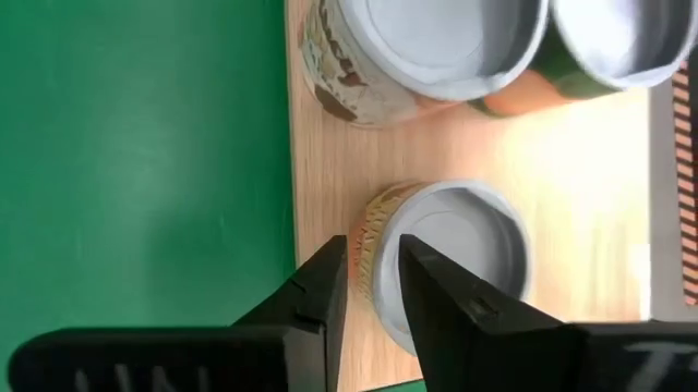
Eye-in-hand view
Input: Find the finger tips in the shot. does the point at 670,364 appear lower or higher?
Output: lower
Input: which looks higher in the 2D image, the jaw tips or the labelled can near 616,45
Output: the labelled can near 616,45
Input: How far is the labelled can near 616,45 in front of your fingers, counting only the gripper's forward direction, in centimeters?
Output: 3.5 cm
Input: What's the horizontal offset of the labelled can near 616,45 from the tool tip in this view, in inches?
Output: 3.2 in to the right
